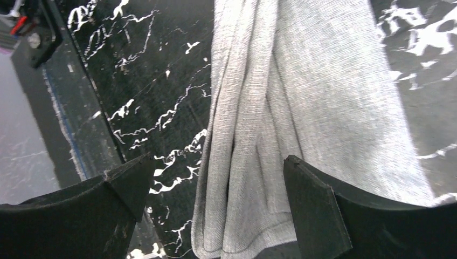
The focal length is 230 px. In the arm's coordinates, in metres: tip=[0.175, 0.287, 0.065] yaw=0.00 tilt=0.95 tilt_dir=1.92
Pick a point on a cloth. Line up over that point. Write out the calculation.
Cloth: at (306, 102)
Spot straight below the gripper: (216, 159)
Gap right in the image ≈ 0.050 m
Gap up in the image ≈ 0.038 m
Image right, in the arm's axes = (cos(yaw), sin(yaw)) = (cos(0.00), sin(0.00)) = (1.000, 0.000)
Image up, in the arm's axes = (-sin(yaw), cos(yaw)) = (0.000, 1.000)
Move = gap right · image right + gap up · image up = 0.050 · (1.000, 0.000) + 0.038 · (0.000, 1.000) = (0.050, 0.038) m
New position = tip + move = (0.175, 0.287) + (0.050, 0.038) = (0.225, 0.325) m
Distance to move = √(0.050² + 0.038²) = 0.063 m
Already lined up (within 0.02 m)? 0.063 ≥ 0.02, so no
